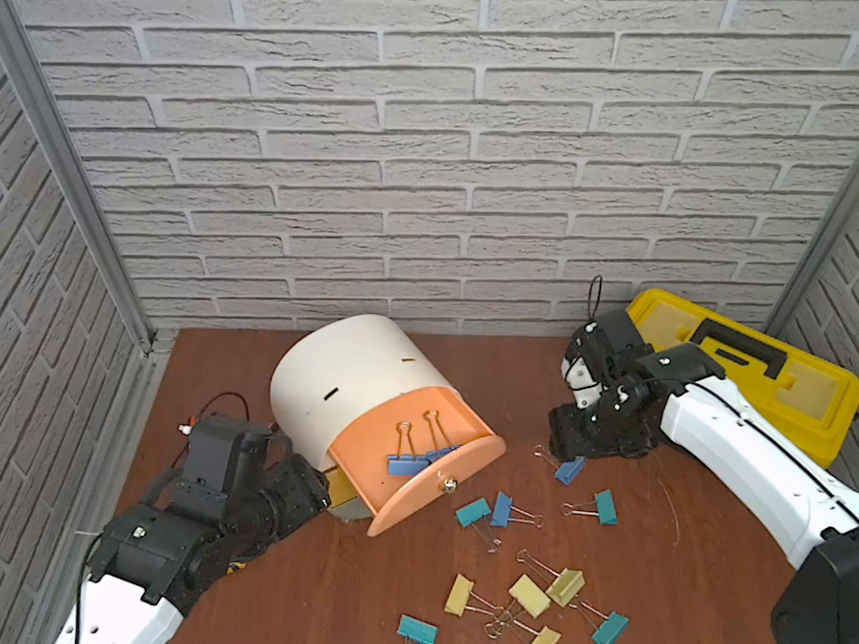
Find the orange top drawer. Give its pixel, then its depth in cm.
(363, 455), 84.3 cm
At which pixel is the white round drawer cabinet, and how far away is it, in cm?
(344, 366), 90.3 cm
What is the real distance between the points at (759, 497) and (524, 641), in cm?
43.1
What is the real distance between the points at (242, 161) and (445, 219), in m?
0.330
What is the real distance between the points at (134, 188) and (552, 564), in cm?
86.4
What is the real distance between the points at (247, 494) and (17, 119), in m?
0.691
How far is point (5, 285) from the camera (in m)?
0.854
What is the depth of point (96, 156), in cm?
98.6
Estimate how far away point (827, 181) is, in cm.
101.8
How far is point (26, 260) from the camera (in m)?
0.908
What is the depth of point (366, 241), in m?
1.111
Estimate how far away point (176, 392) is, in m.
1.157
